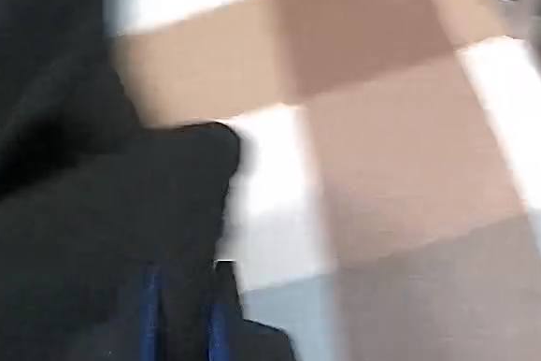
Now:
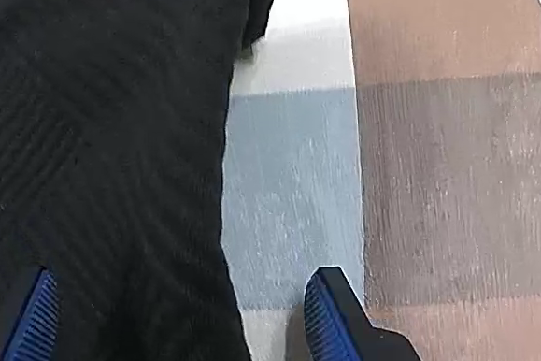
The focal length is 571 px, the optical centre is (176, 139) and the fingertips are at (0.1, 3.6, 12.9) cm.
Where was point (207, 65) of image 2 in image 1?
[185, 306]
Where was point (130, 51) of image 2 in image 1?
[109, 280]
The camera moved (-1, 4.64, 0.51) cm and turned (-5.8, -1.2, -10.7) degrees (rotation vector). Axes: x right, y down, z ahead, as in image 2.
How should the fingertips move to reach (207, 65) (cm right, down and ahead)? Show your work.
Same point in image 1: (185, 306)
Lens distortion: small
Corrected for the turn = (185, 306) rotated by (5.8, 1.2, 10.7) degrees = (171, 245)
Disparity in y = 245 - 65 = 180 px
Pixels from centre = 245 - 139 = 106 px
Depth = (focal length × move down - pixels from centre × move ahead) / disparity = (571 × 4.64 - 106 × 0.51) / 180 = (2649.44 - 54.06) / 180 = 2595.38 / 180 = 14.4 cm
Right of the camera = (x - centre x) × depth / focal length = (207 - 176) × 14.4 / 571 = 0.8 cm
Down from the camera = (y - centre y) × depth / focal length = (65 - 139) × 14.4 / 571 = -1.9 cm
Offset = (right, down, depth) - fingertips = (0.8, -1.9, 14.4) - (0.1, 3.6, 12.9) = (0.7, -5.5, 1.5) cm
If I closed now, would that point be between the fingertips? no
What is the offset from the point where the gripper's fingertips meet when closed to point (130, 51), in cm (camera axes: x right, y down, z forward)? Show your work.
Same point in image 1: (109, 280)
Lens distortion: small
Corrected for the turn = (109, 280) rotated by (5.8, 1.2, 10.7) degrees = (103, 207)
Disparity in y = 207 - 51 = 156 px
Pixels from centre = 207 - 139 = 68 px
Depth = (focal length × move down - pixels from centre × move ahead) / disparity = (571 × 4.64 - 68 × 0.51) / 156 = (2649.44 - 34.68) / 156 = 2614.76 / 156 = 16.8 cm
Right of the camera = (x - centre x) × depth / focal length = (130 - 176) × 16.8 / 571 = -1.4 cm
Down from the camera = (y - centre y) × depth / focal length = (51 - 139) × 16.8 / 571 = -2.6 cm
Offset = (right, down, depth) - fingertips = (-1.4, -2.6, 16.8) - (0.1, 3.6, 12.9) = (-1.5, -6.2, 3.9) cm
If I closed now, would that point be between the fingertips? no
